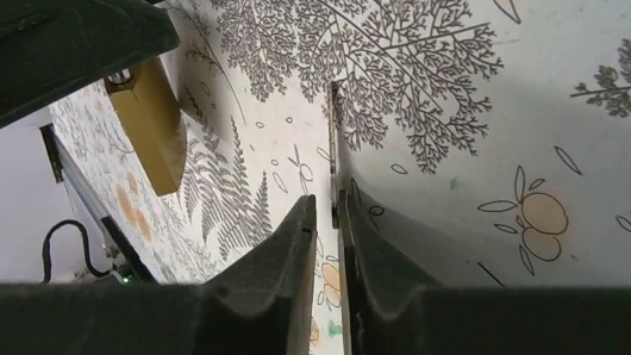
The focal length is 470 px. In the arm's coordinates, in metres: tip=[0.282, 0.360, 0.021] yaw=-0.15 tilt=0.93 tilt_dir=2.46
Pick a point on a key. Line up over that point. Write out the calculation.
Key: at (332, 147)
Where the gripper would land: (328, 205)
Offset right in the picture ~ -0.005 m
Offset up in the picture ~ 0.017 m
Picture right, in the arm's axes = (cos(yaw), sin(yaw)) = (cos(-0.15), sin(-0.15)) = (0.989, -0.149)
Picture up, in the arm's axes = (-sin(yaw), cos(yaw)) = (0.149, 0.989)
Move = offset right * picture right + offset up * picture up = -0.005 * (0.989, -0.149) + 0.017 * (0.149, 0.989) = (-0.002, 0.018) m
New position = tip + move = (0.282, 0.360) + (-0.002, 0.018) = (0.280, 0.378) m
Distance to move = sqrt((-0.002)**2 + 0.018**2) = 0.018 m
Lined up before moving (within 0.02 m)? 0.018 < 0.02, so yes
